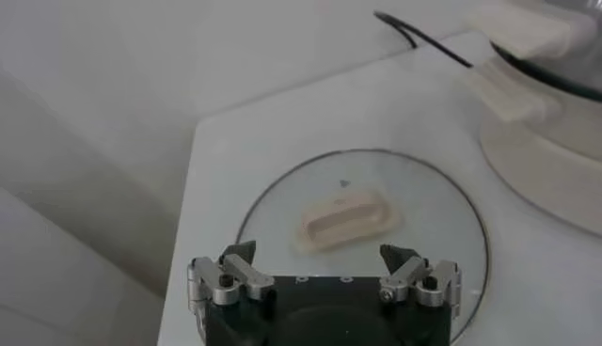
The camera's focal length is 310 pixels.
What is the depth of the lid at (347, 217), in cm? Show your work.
Actual size: about 26.9 cm
Edge pixels: (267, 189), (487, 268)
Apparent size = sqrt((487 - 267)^2 + (268 - 189)^2) = 234 px
Depth = focal length * actual size / apparent size = 310 * 26.9 / 234 = 35.6 cm
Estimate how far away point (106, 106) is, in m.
0.55
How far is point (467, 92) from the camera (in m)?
0.46
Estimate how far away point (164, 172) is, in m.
0.66
